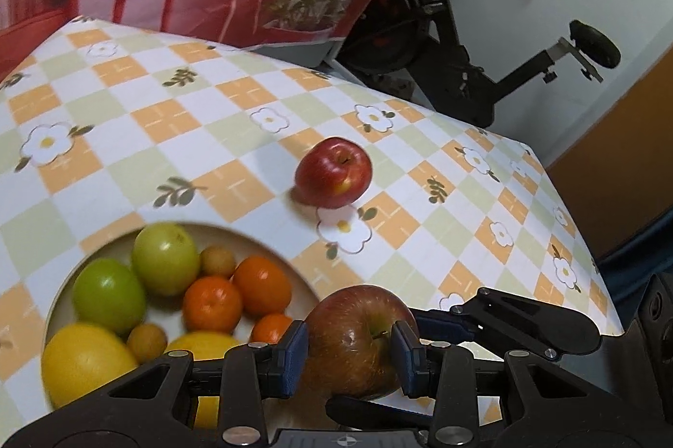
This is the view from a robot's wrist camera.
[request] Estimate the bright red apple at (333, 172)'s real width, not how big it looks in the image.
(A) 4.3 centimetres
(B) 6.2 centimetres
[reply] B
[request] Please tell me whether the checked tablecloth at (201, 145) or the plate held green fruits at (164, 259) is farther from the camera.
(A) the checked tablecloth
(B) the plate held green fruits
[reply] A
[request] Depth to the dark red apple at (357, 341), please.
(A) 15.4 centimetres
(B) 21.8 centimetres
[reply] A
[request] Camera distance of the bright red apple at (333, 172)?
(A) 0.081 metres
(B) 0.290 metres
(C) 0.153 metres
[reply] B
